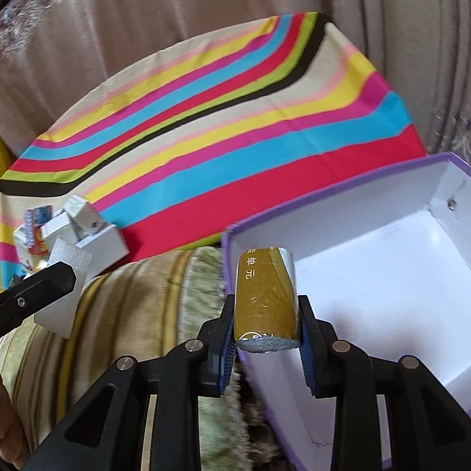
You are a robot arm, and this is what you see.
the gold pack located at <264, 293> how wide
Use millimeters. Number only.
27
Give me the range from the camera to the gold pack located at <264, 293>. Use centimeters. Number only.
9.5
